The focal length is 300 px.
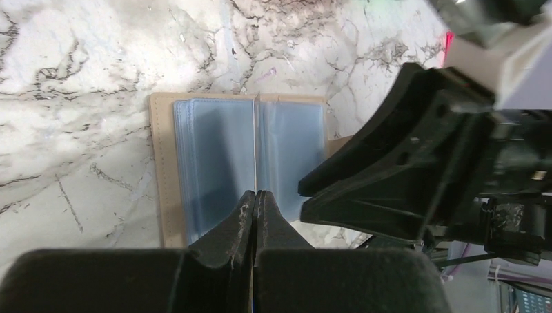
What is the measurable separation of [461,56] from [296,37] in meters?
0.129

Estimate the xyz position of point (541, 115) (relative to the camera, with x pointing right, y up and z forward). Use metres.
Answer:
(0.164, 0.025, 0.185)

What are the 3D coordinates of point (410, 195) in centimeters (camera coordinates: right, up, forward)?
(8.8, -2.5, 19.4)

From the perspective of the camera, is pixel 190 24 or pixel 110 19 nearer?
pixel 110 19

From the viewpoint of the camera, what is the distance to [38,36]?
0.140 m

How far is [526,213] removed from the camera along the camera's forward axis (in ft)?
1.193

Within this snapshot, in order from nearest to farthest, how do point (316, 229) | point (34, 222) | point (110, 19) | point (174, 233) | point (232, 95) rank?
1. point (34, 222)
2. point (110, 19)
3. point (174, 233)
4. point (232, 95)
5. point (316, 229)

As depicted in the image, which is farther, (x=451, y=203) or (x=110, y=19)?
(x=451, y=203)

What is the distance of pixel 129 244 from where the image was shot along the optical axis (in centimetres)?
16.8

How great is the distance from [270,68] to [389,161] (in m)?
0.118

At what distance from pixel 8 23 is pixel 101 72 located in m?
0.040

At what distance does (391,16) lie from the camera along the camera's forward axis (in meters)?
0.373

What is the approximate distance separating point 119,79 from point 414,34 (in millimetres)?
400

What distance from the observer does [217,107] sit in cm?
20.2

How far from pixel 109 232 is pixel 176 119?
2.95 inches

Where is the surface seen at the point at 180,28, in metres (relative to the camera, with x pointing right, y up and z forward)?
(-0.060, 0.081, 0.188)

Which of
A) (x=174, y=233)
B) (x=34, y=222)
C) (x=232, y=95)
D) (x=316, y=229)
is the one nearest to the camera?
(x=34, y=222)

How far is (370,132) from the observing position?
20.9 centimetres

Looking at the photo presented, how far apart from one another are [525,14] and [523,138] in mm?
71

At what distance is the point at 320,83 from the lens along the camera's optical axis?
28.1 cm

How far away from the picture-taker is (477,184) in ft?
0.564

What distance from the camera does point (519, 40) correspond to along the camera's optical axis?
148mm

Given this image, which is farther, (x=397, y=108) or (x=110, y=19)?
(x=397, y=108)
